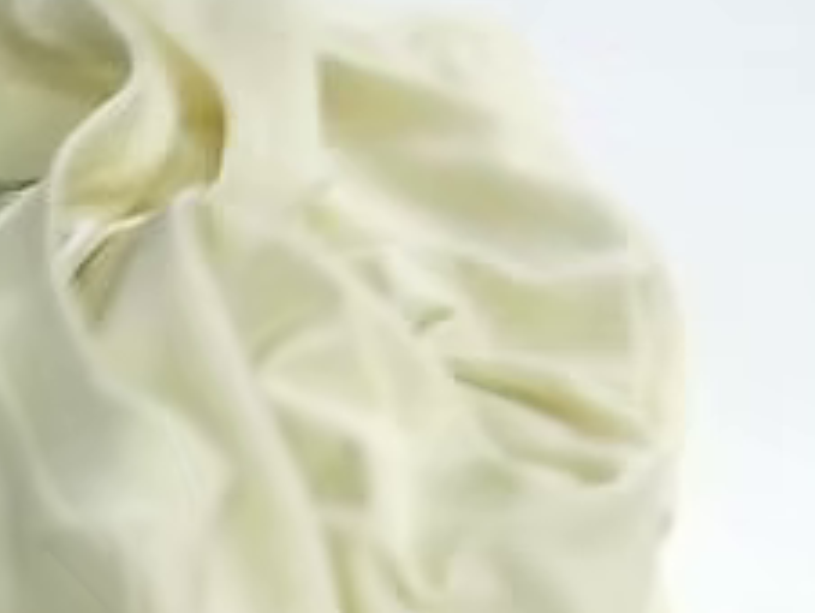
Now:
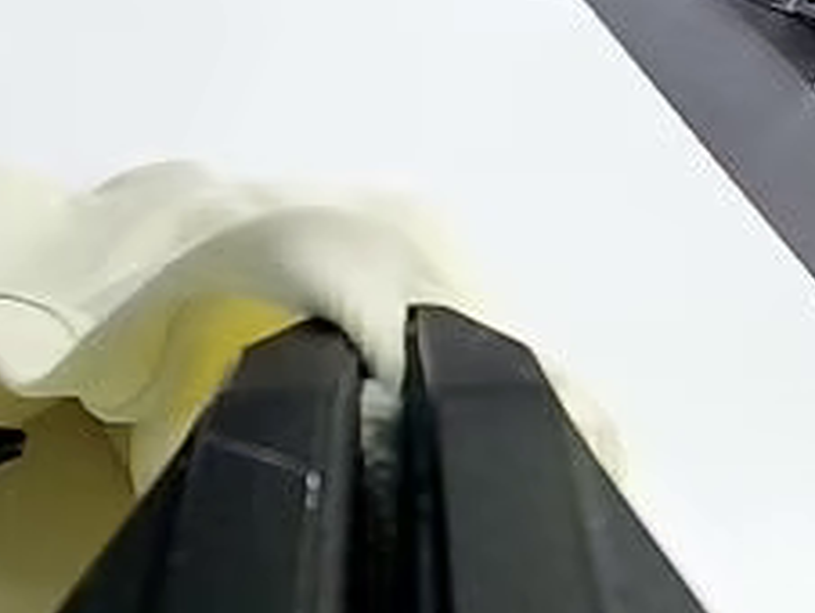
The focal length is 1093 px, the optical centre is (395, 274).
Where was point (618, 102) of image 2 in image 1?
out of view
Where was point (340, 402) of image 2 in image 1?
on the gripper
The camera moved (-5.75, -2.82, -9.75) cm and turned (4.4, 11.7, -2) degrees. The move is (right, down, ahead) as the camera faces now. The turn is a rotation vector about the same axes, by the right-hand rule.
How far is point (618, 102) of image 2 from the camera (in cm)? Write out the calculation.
In image 1: out of view, so can't triangulate
Depth by eye ≈ 75.4 cm
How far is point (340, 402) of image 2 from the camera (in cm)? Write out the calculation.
In image 1: it moves with the camera, so can't triangulate
Depth by eye ≈ 7.9 cm
